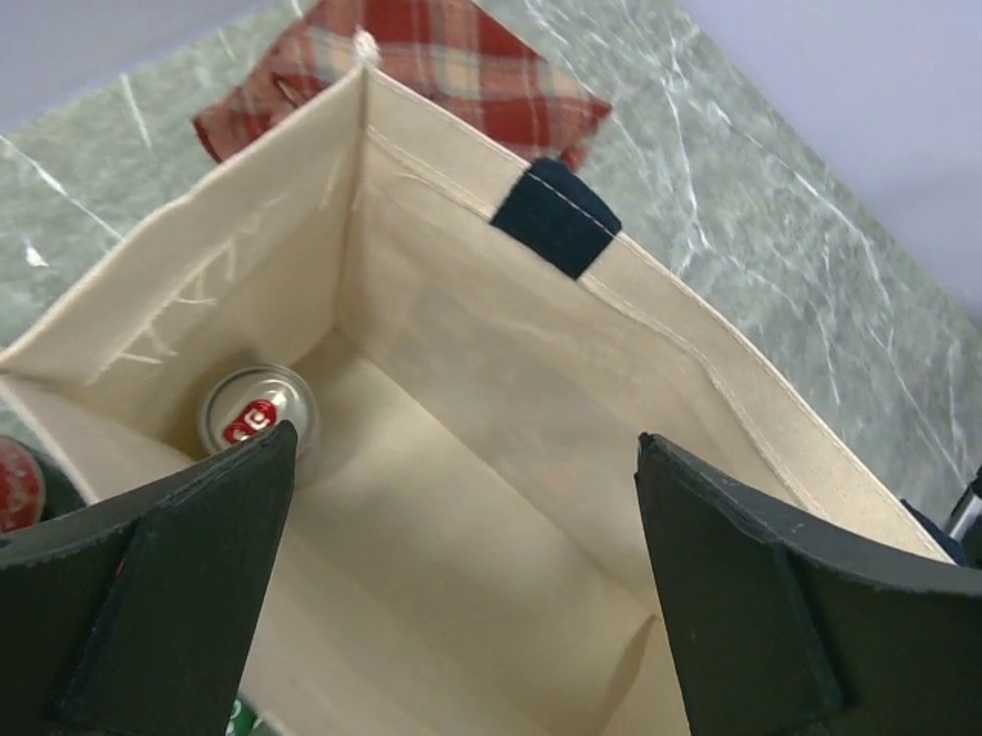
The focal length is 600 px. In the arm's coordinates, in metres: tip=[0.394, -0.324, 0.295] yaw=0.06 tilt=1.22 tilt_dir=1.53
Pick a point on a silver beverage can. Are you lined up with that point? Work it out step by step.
Silver beverage can: at (264, 394)
Spot straight below the gripper: (378, 523)
Error right in the picture ≈ -0.065 m
Error up in the picture ≈ 0.046 m
Picture right, in the arm's axes = (cos(yaw), sin(yaw)) = (cos(0.06), sin(0.06)) = (0.998, 0.060)
Picture up, in the arm's axes = (-sin(yaw), cos(yaw)) = (-0.060, 0.998)
Move = error right * picture right + error up * picture up = -0.065 * (0.998, 0.060) + 0.046 * (-0.060, 0.998) = (-0.068, 0.042) m
Target = tip + move = (0.394, -0.324) + (-0.068, 0.042) = (0.326, -0.282) m
Distance to move = sqrt((-0.068)^2 + 0.042^2) = 0.080 m
Lined up (within 0.02 m)? 0.080 >= 0.02, so no
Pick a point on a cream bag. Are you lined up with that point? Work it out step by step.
Cream bag: at (462, 589)
Spot straight below the gripper: (378, 523)
Error right in the picture ≈ 0.059 m
Error up in the picture ≈ -0.042 m
Picture right, in the arm's axes = (cos(yaw), sin(yaw)) = (cos(0.06), sin(0.06)) = (0.998, 0.060)
Picture up, in the arm's axes = (-sin(yaw), cos(yaw)) = (-0.060, 0.998)
Move = error right * picture right + error up * picture up = 0.059 * (0.998, 0.060) + (-0.042) * (-0.060, 0.998) = (0.061, -0.038) m
Target = tip + move = (0.394, -0.324) + (0.061, -0.038) = (0.455, -0.362) m
Distance to move = sqrt(0.061^2 + (-0.038)^2) = 0.072 m
Lined up (within 0.02 m)? 0.072 >= 0.02, so no
